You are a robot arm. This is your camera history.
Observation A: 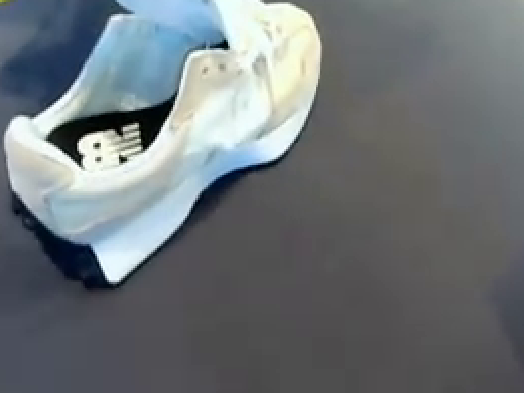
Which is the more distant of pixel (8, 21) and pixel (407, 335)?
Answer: Pixel (8, 21) is the more distant one.
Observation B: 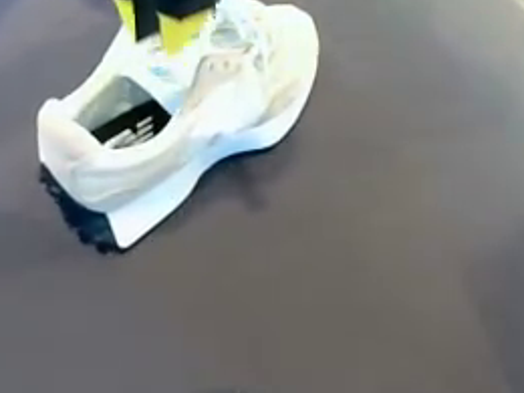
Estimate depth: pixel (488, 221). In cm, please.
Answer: It's roughly 36.1 centimetres from the lens.
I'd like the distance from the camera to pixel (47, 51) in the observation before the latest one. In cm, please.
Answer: Around 40.9 centimetres.
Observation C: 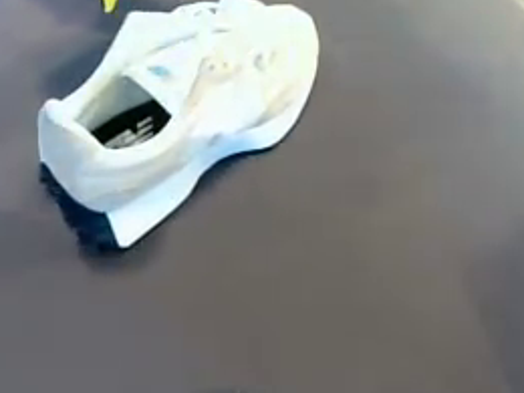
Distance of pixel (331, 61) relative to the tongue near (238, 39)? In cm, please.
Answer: Looks like 14.8 centimetres.
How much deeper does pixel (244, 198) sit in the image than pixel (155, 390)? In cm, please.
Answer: 8.0 centimetres more distance.
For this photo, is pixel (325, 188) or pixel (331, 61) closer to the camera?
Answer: Pixel (325, 188), it seems.
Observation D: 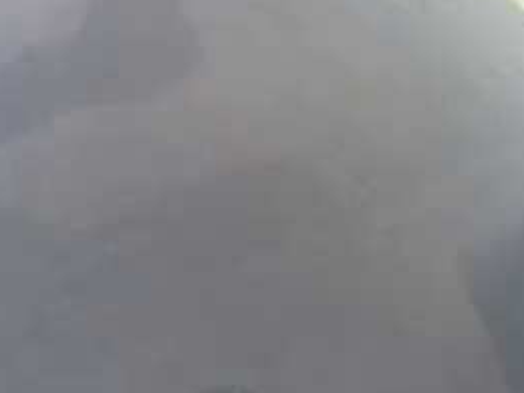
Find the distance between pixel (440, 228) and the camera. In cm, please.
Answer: Close to 35.1 centimetres.
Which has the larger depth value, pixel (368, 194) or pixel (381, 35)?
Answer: I'd go with pixel (381, 35).
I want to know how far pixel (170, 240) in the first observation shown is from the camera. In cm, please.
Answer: About 29.3 centimetres from the camera.
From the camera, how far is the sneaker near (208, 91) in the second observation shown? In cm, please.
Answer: I'd estimate 29.0 centimetres.
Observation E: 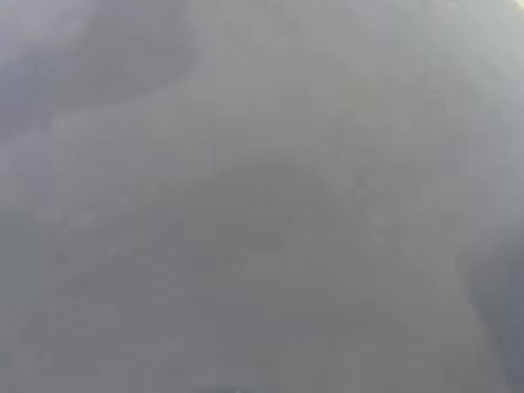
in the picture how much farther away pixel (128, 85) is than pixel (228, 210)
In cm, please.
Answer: Pixel (128, 85) is 6.4 centimetres farther back.
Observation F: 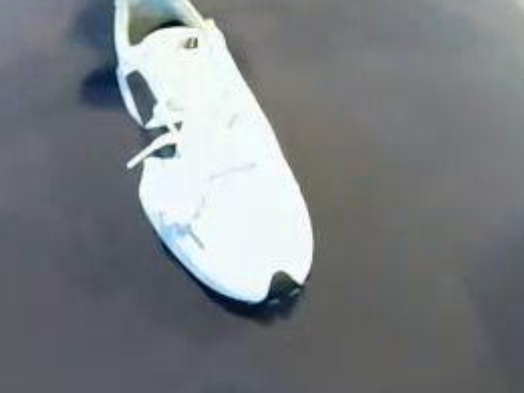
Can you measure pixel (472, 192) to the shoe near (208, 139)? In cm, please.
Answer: About 25.6 centimetres.
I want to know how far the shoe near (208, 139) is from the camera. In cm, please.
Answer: About 28.5 centimetres from the camera.
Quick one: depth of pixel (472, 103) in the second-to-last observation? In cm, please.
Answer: 43.2 centimetres, roughly.
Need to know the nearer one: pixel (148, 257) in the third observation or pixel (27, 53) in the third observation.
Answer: Pixel (148, 257) in the third observation, it seems.
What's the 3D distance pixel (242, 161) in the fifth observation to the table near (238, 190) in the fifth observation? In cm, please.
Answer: 2.8 centimetres or so.
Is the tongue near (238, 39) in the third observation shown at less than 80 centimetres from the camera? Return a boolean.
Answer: true
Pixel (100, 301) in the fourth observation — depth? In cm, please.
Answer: 29.6 centimetres.
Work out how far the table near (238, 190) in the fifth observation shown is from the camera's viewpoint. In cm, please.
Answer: About 35.1 centimetres from the camera.
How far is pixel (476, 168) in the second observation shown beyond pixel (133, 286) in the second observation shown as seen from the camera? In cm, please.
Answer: That's about 8.5 centimetres.
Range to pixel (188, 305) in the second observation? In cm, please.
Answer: About 30.1 centimetres.
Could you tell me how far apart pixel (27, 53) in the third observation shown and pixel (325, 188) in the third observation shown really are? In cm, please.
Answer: 37.1 centimetres or so.
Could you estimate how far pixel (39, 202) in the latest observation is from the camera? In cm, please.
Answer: Approximately 33.4 centimetres.
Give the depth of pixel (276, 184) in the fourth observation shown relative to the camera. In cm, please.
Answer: Approximately 35.7 centimetres.
